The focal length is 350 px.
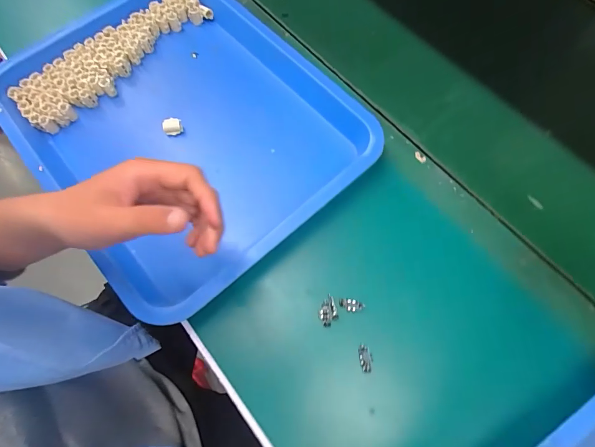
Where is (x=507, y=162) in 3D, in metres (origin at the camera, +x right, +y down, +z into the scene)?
(0.278, -0.081, 0.470)

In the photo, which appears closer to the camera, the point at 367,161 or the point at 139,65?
the point at 367,161

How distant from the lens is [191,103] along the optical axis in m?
0.530

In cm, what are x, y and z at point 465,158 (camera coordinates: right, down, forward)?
(22.5, -8.7, 47.5)

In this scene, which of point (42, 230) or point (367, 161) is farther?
point (367, 161)

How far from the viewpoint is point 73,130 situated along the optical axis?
1.567ft

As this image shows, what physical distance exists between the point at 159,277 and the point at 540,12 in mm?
662

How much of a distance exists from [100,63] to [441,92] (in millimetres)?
484

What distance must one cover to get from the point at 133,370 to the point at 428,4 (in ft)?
3.523

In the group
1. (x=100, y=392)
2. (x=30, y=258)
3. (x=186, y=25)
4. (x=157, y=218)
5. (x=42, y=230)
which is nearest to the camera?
(x=157, y=218)

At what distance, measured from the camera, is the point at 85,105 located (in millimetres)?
474

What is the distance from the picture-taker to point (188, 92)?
1.730 ft

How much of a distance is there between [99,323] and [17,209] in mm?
154

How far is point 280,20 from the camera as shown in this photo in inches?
21.42

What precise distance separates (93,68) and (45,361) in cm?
40.7

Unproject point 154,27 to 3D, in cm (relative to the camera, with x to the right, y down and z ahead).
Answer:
(-20.7, -28.4, 51.4)

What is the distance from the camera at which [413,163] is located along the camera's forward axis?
1.465 feet

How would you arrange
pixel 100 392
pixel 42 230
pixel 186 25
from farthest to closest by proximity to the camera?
pixel 186 25 > pixel 100 392 > pixel 42 230

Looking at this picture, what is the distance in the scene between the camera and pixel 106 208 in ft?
0.811

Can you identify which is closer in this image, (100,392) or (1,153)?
(100,392)

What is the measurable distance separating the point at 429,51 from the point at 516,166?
0.226m

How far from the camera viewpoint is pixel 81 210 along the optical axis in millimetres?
258

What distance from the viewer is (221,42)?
1.738 ft
